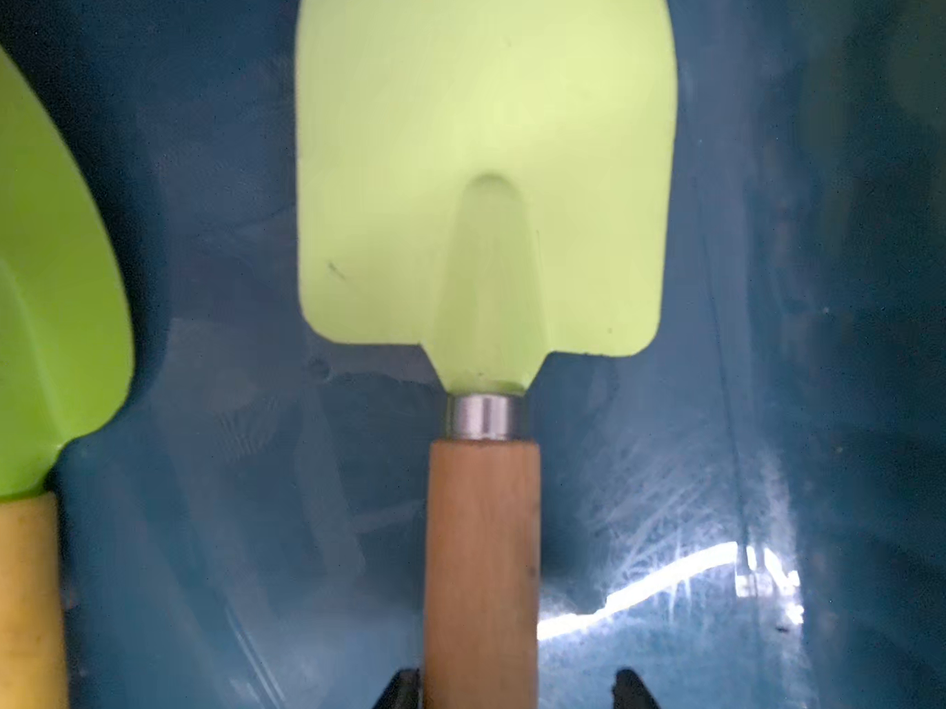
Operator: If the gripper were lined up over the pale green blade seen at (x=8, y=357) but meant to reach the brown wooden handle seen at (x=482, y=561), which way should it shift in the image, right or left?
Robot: right
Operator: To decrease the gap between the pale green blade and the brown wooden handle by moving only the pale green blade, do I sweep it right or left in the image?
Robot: right
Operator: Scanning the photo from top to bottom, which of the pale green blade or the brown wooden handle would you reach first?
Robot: the pale green blade
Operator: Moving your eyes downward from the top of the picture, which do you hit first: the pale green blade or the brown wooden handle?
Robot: the pale green blade
